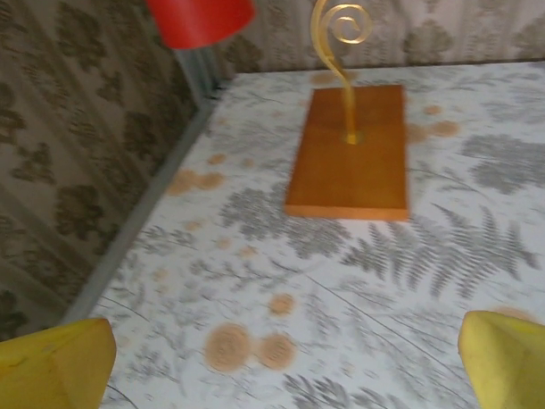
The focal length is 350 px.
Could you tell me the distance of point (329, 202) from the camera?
34.0cm

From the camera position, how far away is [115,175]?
18.03 inches

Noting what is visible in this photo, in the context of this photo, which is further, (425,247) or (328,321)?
(425,247)

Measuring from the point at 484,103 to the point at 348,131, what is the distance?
17.9cm

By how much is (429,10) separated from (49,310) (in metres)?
0.591

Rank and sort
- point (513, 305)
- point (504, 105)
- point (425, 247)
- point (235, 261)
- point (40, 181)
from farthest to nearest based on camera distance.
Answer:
point (504, 105), point (40, 181), point (235, 261), point (425, 247), point (513, 305)

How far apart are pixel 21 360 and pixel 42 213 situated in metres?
0.351

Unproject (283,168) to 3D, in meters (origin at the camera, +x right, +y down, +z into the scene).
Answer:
(0.013, -0.043, 0.412)

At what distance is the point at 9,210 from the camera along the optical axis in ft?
1.094

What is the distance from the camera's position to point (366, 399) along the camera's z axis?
23.9 cm

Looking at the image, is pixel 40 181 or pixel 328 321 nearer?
pixel 328 321

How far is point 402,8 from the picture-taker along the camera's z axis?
0.463m

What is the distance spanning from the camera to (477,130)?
0.386 meters

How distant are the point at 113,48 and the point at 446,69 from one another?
446 mm

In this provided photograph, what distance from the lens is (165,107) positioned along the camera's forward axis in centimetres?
54.5

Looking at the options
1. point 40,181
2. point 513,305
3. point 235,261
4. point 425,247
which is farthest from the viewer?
point 40,181

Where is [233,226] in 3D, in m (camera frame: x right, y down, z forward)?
(-0.041, 0.023, 0.369)

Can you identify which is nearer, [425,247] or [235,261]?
[425,247]

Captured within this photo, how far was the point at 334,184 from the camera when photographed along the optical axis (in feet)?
1.161

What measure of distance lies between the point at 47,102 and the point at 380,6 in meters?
0.429

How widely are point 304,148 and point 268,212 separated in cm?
8.8

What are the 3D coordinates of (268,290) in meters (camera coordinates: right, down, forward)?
(-0.003, 0.077, 0.310)

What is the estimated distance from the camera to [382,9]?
0.471m
